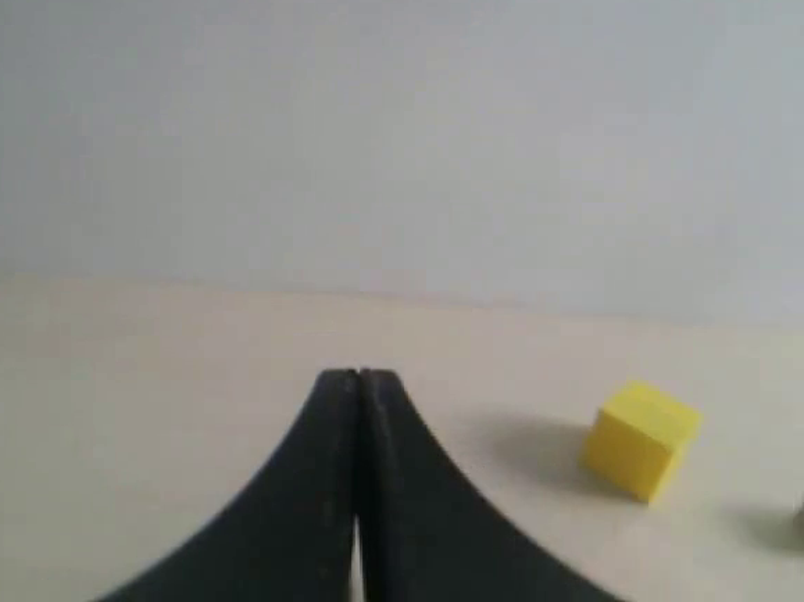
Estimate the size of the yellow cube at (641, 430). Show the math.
Physical span ≈ 7.8 cm
Edge pixels: (613, 481), (664, 392)
Span in pixels = √((664 - 613)² + (481 - 392)²) = 103 px
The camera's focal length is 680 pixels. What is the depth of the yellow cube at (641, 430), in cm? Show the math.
Distance from the camera = focal length × physical span / span in pixels = 680 × 7.8 / 103 = 51.5 cm
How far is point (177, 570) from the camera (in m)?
0.061
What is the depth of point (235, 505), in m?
0.075
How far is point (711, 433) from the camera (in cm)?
58.9
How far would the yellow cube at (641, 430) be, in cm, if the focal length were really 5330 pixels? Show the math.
Distance from the camera = focal length × physical span / span in pixels = 5330 × 7.8 / 103 = 403.6 cm
